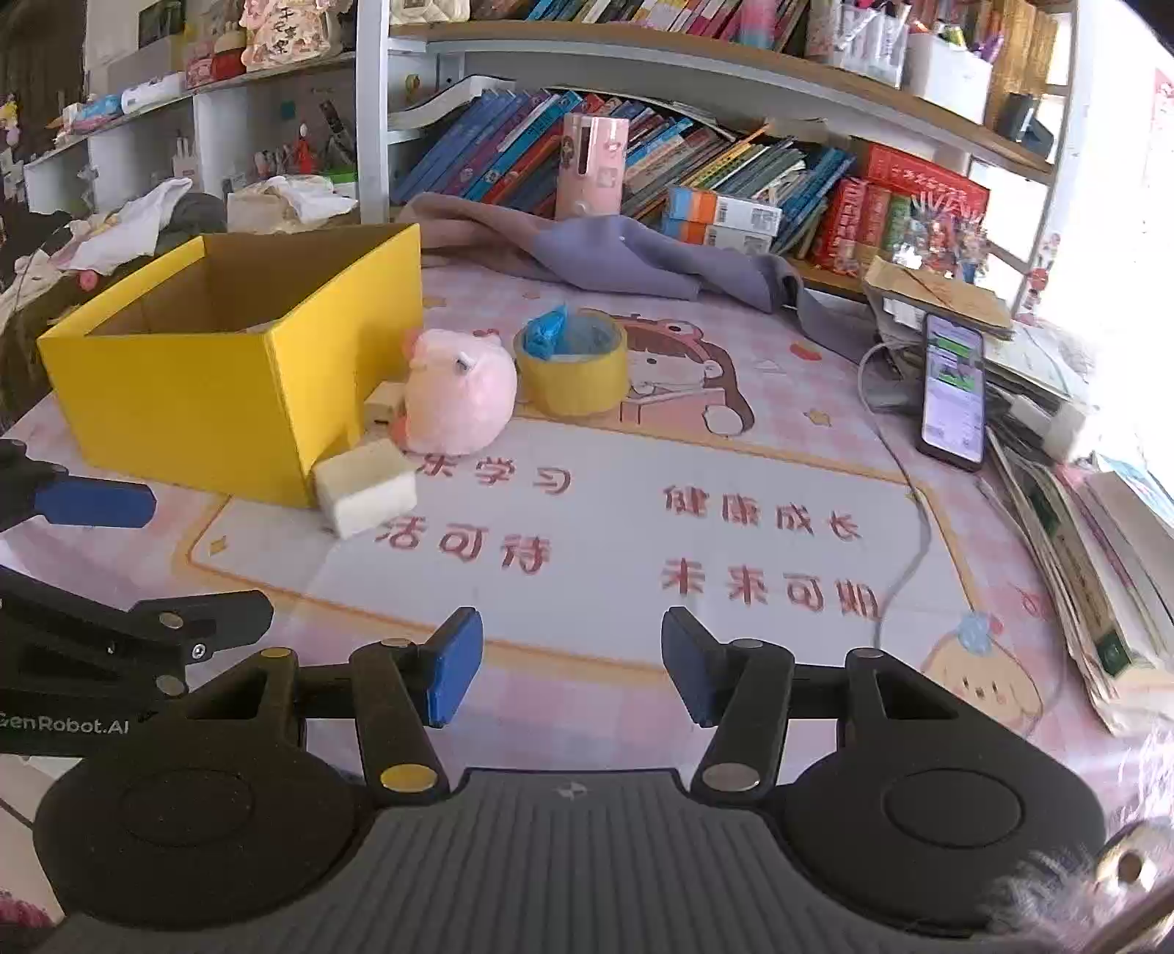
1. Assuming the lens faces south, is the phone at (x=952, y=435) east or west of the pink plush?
West.
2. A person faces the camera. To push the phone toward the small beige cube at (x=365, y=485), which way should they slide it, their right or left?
Right.
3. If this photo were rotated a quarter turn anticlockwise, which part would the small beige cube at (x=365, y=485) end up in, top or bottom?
Bottom.
